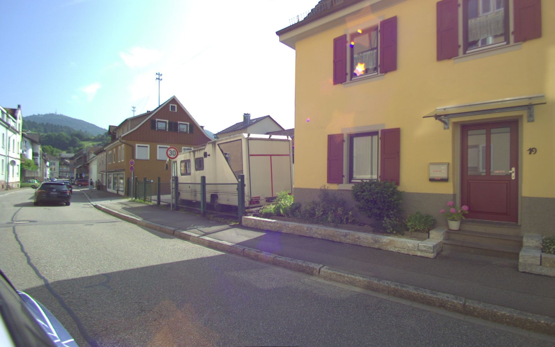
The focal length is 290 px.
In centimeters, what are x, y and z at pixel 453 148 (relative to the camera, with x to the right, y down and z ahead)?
(392, -51, 628)

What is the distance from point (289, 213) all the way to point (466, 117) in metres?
4.93

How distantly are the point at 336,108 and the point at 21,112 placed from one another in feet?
192

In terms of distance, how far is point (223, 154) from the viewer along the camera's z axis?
12.3 metres

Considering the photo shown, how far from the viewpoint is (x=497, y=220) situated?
20.0 feet

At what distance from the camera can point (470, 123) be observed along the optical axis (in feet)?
21.2

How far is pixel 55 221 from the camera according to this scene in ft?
35.3

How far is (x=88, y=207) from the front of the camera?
18.1m

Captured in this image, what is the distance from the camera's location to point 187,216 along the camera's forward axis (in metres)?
11.7

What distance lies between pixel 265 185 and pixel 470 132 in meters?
6.99

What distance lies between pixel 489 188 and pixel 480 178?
0.26 meters

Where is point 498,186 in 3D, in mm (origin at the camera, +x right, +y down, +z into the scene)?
(4810, 298, 6158)

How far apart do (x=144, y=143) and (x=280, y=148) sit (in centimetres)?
1974

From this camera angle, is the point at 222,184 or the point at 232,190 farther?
the point at 232,190

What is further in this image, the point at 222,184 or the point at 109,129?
the point at 109,129

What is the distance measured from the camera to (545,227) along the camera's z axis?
17.3 ft

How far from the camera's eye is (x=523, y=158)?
232 inches

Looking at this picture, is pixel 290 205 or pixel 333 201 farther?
pixel 290 205

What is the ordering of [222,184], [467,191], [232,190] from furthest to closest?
[232,190]
[222,184]
[467,191]

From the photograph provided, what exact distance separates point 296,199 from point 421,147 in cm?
384

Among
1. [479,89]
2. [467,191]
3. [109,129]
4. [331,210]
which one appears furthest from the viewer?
[109,129]

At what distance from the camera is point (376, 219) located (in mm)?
7312

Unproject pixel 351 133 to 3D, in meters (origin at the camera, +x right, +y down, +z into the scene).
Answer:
(2.18, -1.06, 8.00)
